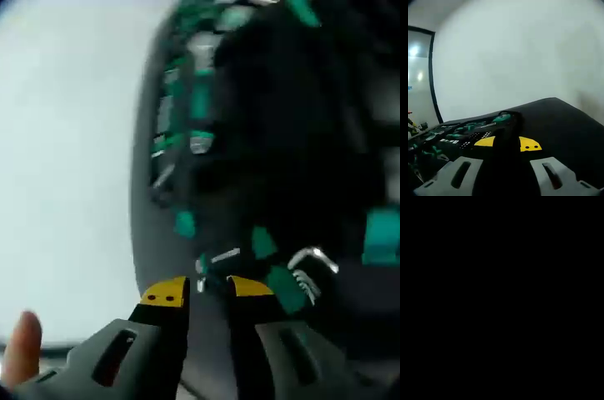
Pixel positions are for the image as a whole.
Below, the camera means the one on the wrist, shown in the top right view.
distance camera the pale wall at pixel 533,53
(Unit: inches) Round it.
That's 19 in.
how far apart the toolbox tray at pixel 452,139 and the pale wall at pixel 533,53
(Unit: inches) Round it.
approx 24 in
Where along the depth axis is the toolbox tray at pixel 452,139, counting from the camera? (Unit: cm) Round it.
About 20 cm.
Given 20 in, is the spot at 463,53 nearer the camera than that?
No
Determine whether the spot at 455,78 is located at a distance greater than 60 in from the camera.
No
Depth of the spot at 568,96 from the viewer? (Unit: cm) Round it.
The spot at 568,96 sits about 47 cm away.
